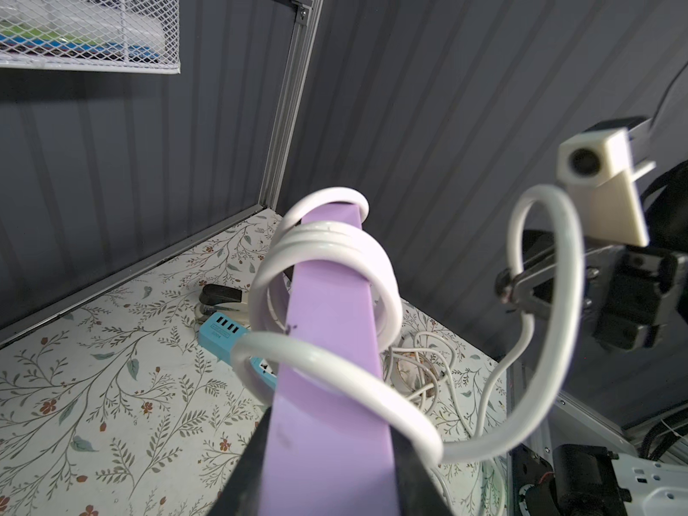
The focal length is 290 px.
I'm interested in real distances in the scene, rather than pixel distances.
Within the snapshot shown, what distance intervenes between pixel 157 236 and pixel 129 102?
0.796ft

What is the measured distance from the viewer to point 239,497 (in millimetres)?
61

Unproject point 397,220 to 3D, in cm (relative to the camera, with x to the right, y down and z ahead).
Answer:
(12.4, -8.3, 69.4)

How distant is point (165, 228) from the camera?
0.555 m

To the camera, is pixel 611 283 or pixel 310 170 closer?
pixel 611 283

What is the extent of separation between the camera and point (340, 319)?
97mm

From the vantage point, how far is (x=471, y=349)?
0.685 meters

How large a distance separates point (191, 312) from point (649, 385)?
89.9cm

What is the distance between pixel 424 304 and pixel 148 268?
0.623m

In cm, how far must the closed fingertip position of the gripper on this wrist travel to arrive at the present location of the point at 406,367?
52.1

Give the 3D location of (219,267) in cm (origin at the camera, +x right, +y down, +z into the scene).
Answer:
(-25.7, 1.8, 58.0)

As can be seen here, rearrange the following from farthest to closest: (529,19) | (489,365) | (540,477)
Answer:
1. (489,365)
2. (540,477)
3. (529,19)

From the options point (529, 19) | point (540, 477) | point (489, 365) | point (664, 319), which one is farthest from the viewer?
point (489, 365)

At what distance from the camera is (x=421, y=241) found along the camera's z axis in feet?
2.263

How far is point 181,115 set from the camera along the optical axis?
0.462 meters

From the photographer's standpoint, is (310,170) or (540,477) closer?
(540,477)

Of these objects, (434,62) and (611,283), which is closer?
(611,283)

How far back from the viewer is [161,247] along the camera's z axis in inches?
22.47

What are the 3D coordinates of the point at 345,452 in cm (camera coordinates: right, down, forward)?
(0.0, 4.1, 6.6)

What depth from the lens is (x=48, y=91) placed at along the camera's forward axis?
30.2cm

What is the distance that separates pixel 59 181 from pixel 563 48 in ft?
2.454

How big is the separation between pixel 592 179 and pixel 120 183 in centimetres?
56.7

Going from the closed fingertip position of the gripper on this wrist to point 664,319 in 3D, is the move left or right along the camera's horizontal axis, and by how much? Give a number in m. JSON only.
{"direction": "right", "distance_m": 0.220}

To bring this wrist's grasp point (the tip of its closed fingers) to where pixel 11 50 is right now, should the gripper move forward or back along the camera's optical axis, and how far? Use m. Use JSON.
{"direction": "forward", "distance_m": 0.094}

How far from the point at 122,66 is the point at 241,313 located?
355 millimetres

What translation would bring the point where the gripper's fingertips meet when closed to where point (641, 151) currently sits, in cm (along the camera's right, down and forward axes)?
(20.9, -11.9, 11.6)

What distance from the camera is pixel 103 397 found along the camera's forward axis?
35.7cm
